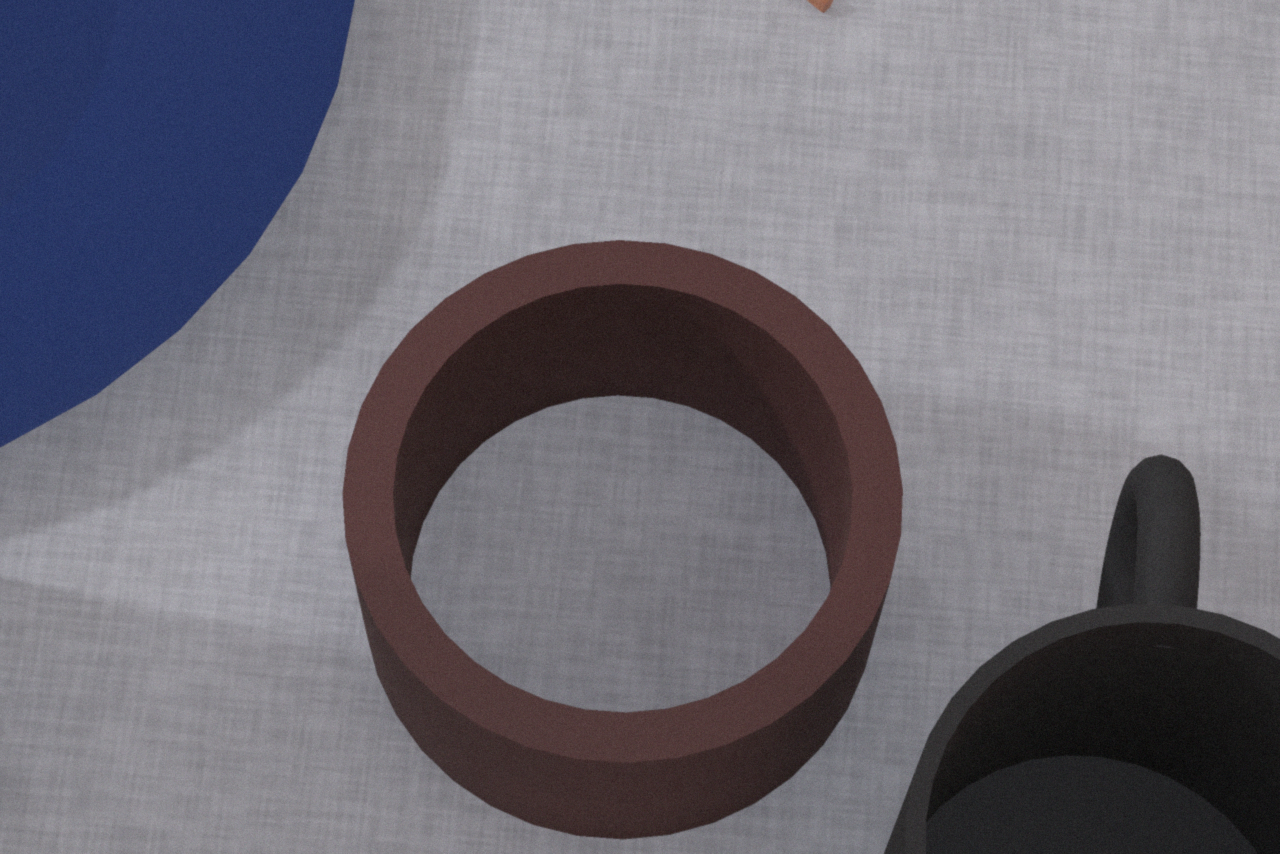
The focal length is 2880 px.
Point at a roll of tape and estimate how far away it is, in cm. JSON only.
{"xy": [630, 348], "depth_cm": 51.4}
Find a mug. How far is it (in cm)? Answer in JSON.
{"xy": [1114, 715], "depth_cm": 48.2}
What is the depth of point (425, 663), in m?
0.463
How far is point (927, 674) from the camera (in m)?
0.514
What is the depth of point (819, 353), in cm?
48.5
